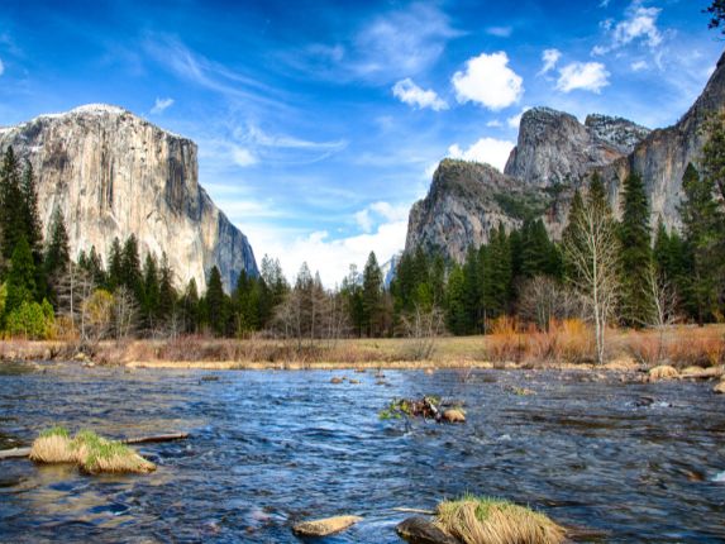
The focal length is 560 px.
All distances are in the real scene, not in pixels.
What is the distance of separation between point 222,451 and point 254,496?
3.41 m

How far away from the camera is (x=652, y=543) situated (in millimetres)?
6001

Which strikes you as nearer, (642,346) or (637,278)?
(642,346)

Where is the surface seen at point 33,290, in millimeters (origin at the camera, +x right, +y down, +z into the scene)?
(-38136, 2126, 63674)

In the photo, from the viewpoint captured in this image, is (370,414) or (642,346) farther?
(642,346)

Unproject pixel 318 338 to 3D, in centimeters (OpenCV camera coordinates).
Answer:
(-464, 692, 5837)

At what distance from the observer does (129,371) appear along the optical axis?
31.5 meters

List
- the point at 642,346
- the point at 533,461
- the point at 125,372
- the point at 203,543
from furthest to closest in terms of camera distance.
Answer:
1. the point at 642,346
2. the point at 125,372
3. the point at 533,461
4. the point at 203,543

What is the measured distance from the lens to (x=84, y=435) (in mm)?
9621

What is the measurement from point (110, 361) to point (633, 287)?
50.9m

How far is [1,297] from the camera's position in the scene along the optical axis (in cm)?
5670

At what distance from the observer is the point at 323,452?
36.6 ft

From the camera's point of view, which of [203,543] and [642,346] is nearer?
[203,543]

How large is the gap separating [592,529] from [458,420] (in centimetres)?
826

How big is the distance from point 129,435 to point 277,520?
21.8ft

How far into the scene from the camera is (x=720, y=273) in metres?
30.9

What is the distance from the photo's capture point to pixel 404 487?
27.4ft

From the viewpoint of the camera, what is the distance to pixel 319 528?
625 cm

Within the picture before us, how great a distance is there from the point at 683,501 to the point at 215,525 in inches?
238

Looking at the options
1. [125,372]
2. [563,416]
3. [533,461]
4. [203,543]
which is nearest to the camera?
[203,543]

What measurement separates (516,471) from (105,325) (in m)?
54.6

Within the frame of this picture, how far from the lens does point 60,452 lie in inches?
364

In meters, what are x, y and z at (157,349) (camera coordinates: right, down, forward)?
(-15.30, 5.80, 41.33)
